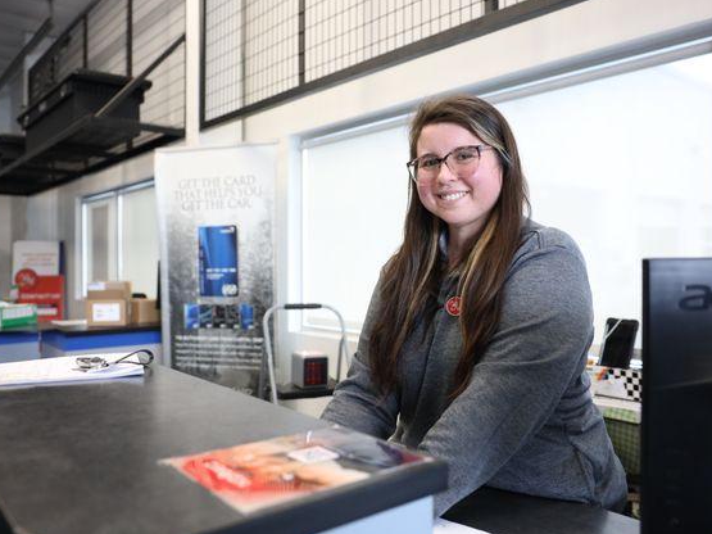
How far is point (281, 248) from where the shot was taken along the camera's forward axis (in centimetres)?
378

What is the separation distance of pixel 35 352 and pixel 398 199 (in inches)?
106

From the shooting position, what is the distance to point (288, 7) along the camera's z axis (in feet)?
12.0

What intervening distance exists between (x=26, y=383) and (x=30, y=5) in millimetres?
6629

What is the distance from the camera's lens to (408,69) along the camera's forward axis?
2.86 m

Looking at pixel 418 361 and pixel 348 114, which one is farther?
pixel 348 114

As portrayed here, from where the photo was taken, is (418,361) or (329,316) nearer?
(418,361)

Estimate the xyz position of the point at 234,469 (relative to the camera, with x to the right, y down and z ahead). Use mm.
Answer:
(-94, 156, 459)

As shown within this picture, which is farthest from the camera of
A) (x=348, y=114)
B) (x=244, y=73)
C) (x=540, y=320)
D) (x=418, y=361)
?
(x=244, y=73)

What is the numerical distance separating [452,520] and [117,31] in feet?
20.8

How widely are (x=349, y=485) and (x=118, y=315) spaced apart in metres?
3.86

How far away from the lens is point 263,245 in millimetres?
3586

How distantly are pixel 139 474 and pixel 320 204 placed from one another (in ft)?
10.9

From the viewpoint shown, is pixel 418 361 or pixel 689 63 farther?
pixel 689 63

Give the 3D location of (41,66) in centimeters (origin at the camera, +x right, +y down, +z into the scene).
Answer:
(-358, -229, 686)

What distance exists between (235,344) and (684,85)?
2.70m

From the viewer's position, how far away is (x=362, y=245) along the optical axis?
11.3ft

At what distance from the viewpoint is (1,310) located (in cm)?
400

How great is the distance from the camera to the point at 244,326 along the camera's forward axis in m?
3.61

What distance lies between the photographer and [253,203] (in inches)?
142

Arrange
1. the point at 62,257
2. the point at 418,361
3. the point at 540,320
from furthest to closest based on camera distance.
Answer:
the point at 62,257, the point at 418,361, the point at 540,320

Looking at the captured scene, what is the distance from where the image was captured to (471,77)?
2563mm

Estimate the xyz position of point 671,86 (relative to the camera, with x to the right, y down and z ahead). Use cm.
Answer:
(114, -65, 209)
